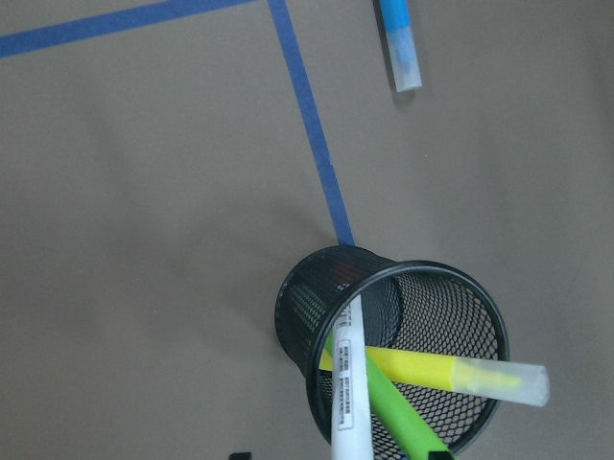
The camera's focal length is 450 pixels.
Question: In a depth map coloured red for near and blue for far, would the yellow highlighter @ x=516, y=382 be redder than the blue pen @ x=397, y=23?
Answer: Yes

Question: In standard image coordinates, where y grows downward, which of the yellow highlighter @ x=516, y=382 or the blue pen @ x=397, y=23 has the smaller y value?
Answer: The blue pen

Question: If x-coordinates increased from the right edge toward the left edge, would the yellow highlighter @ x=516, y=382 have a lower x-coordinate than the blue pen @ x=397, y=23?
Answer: Yes

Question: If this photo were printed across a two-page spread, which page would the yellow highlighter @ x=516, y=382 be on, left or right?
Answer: Right

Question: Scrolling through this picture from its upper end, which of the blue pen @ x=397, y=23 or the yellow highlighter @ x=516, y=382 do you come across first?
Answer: The blue pen

